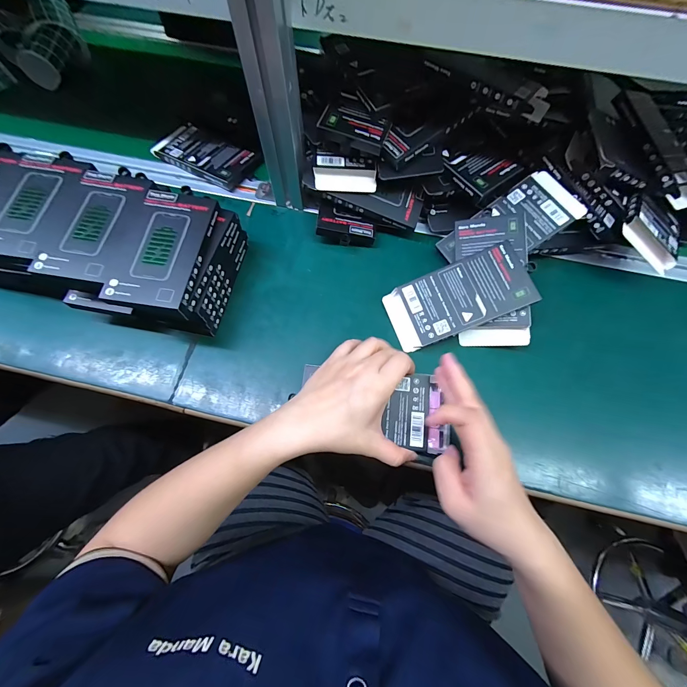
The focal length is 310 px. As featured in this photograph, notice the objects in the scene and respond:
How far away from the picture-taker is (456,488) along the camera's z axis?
0.832 feet

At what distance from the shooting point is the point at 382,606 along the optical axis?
0.233 meters

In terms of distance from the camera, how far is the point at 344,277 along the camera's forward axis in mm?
401

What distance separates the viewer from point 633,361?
355 mm

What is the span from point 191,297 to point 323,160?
8.94 inches

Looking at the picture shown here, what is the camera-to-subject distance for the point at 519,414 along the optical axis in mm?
335

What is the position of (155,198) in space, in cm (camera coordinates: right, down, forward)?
(-20.1, -15.5, 32.7)

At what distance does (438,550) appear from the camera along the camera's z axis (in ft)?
1.447

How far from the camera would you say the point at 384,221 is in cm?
39.8

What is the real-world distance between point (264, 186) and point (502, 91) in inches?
12.03

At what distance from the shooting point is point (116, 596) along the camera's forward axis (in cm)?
22.2

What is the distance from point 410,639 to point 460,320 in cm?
27.8

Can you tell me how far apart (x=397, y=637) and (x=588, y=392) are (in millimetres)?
311

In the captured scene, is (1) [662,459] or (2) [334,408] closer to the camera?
(2) [334,408]

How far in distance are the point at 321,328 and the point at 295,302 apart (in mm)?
47

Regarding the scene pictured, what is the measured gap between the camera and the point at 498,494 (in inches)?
9.28

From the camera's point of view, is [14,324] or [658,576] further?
[658,576]

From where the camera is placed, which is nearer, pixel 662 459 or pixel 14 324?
pixel 662 459

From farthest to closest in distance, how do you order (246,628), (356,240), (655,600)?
1. (655,600)
2. (356,240)
3. (246,628)

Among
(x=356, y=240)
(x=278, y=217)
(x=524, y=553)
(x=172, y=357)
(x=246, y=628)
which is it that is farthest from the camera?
(x=278, y=217)

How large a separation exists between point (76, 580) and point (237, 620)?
5.04 inches

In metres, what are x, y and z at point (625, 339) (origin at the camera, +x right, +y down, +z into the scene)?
(0.336, -0.005, 0.365)

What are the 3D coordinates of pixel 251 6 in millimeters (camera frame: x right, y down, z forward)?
(-74, -271, 246)
